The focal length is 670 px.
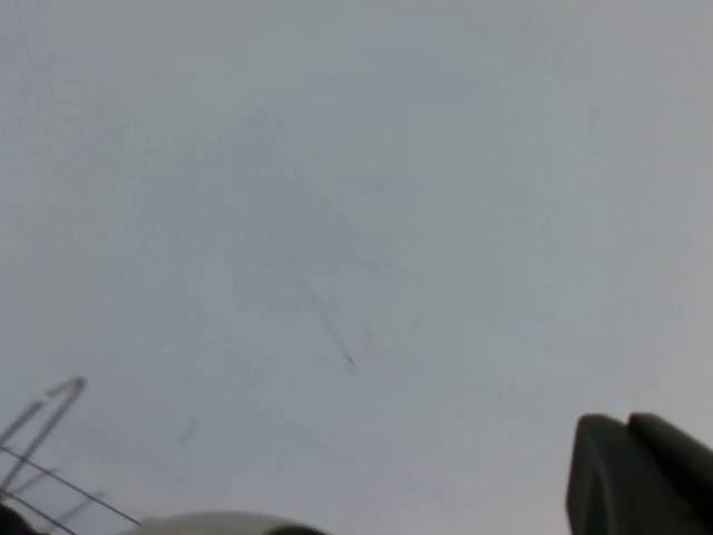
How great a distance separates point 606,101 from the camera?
0.36 m

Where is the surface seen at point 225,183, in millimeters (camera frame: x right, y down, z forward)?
(-86, -66, 453)

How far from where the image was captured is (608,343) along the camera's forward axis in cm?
39.7

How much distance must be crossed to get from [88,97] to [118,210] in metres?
0.08

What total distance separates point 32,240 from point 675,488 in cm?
50.9

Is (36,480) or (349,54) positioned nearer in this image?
(349,54)

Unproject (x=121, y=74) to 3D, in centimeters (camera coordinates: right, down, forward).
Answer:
(-15.5, -13.9, 45.6)

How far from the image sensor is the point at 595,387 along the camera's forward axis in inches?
16.04

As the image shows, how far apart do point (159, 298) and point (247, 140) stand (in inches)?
5.53

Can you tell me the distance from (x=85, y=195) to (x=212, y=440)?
0.20 m

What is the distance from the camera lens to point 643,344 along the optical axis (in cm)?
39.0

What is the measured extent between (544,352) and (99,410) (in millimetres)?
343

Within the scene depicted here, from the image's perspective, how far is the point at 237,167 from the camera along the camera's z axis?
0.45 m

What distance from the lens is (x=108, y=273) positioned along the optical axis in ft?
1.64

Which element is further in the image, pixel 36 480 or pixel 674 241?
pixel 36 480

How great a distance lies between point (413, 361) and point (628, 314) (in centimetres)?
13.6

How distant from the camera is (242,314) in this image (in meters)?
0.48

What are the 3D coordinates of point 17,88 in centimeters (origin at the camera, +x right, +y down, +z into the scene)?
(-24.0, -13.8, 48.6)

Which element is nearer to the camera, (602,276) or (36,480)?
(602,276)

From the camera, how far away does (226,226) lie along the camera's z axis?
46.3 cm

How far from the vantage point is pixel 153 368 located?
20.19 inches
